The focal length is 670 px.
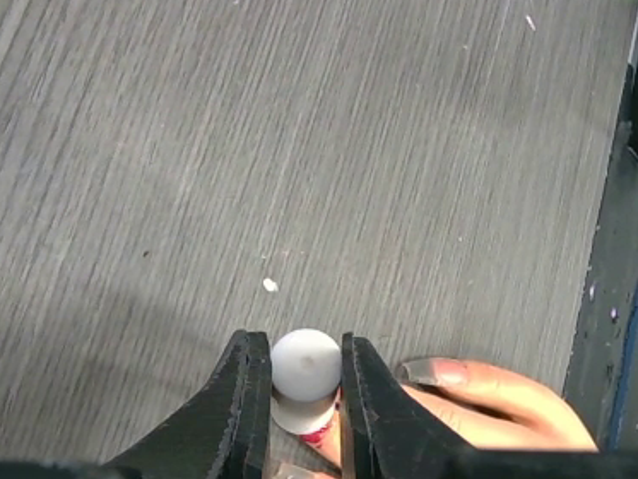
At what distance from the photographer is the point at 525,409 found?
257 millimetres

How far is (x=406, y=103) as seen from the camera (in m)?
0.245

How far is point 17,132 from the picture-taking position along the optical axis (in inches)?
6.01

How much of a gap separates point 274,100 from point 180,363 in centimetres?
8.2

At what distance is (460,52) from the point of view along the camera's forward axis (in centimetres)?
26.9

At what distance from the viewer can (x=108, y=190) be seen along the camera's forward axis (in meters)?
0.167

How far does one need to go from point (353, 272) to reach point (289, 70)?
0.068m

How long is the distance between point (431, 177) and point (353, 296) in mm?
61

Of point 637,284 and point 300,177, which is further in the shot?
point 637,284

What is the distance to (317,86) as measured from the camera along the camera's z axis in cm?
21.6

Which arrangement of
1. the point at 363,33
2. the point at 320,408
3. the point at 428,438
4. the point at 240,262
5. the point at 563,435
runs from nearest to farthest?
1. the point at 428,438
2. the point at 320,408
3. the point at 240,262
4. the point at 363,33
5. the point at 563,435

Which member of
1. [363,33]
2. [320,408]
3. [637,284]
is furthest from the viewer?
[637,284]

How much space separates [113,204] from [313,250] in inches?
2.70

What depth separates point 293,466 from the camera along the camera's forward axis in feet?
0.653

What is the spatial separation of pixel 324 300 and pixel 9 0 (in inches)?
4.75

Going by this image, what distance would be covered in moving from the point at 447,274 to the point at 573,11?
164 mm

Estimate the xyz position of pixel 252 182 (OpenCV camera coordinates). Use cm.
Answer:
(-2.0, -1.7, 19.8)

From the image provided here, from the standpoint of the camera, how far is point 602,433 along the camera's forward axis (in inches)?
13.85

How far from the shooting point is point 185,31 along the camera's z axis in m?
0.183

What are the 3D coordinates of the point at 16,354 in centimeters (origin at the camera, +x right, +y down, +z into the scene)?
(-6.9, 2.6, 15.1)

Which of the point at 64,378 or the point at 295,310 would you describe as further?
the point at 295,310

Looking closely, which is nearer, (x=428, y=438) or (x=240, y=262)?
(x=428, y=438)

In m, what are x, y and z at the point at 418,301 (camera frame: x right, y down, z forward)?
(0.037, 0.023, 0.249)
